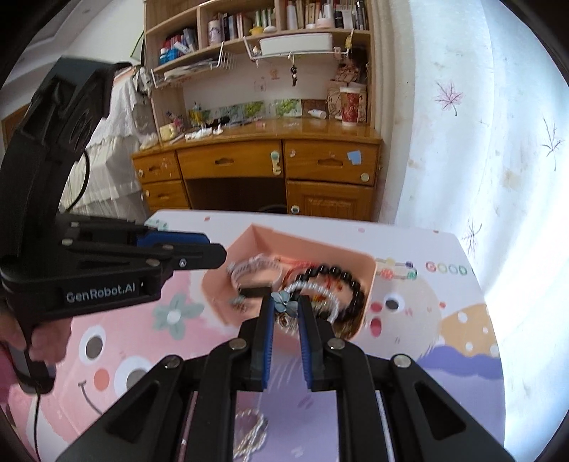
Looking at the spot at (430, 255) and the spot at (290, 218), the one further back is the spot at (290, 218).
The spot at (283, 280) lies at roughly 11 inches from the camera.
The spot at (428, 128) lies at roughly 12 inches from the camera.
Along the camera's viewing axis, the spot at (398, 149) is 18 inches out.
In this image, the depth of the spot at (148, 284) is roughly 3 inches.
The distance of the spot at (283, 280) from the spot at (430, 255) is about 9 inches.
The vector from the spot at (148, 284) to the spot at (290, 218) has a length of 13 inches.
